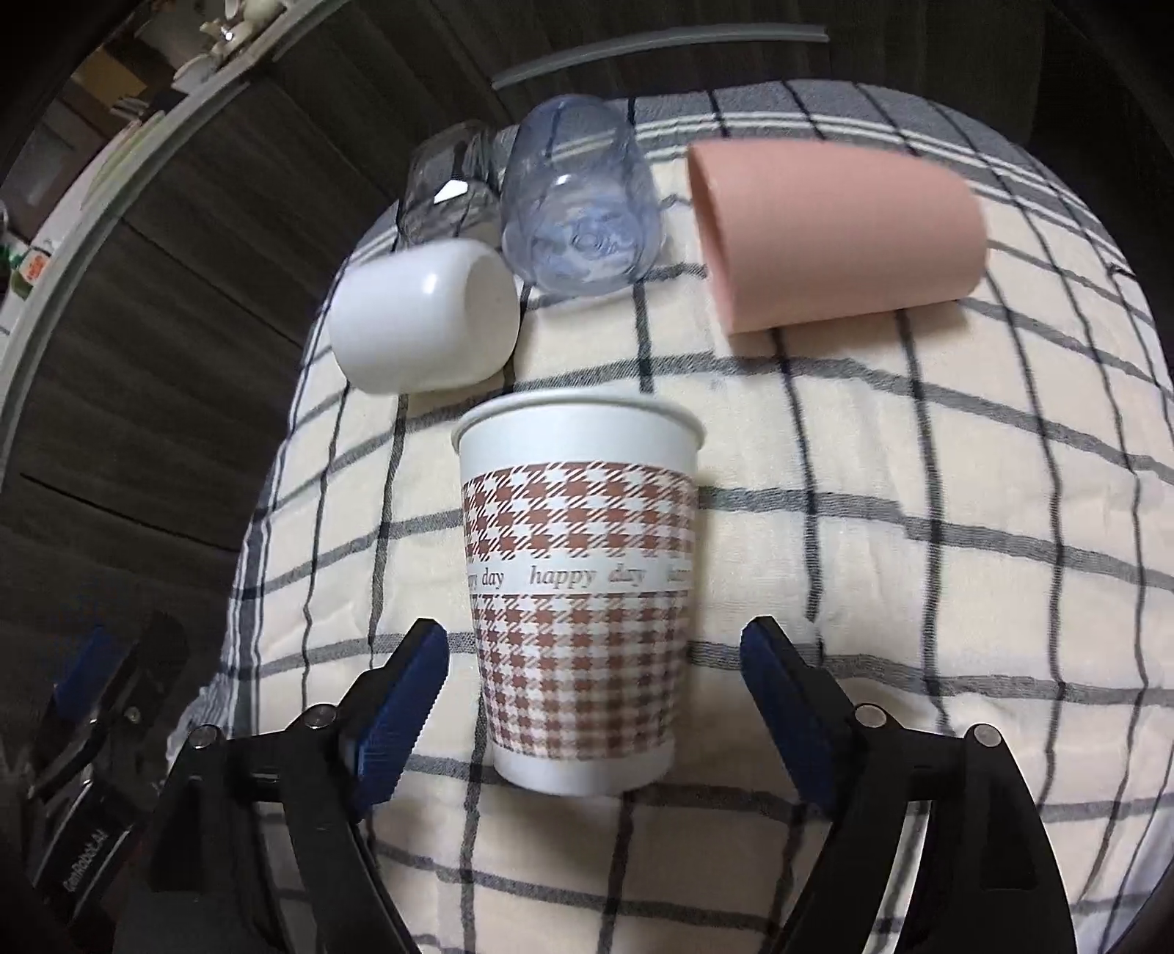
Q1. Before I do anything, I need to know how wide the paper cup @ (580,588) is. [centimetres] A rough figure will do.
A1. Something like 6 centimetres.

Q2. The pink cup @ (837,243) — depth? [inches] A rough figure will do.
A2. I'd estimate 4 inches.

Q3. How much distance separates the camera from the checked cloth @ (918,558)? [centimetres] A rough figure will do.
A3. 12 centimetres.

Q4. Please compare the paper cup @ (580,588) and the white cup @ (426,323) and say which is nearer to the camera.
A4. Should be the paper cup.

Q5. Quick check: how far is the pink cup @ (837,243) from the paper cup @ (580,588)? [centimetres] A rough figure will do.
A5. Close to 12 centimetres.

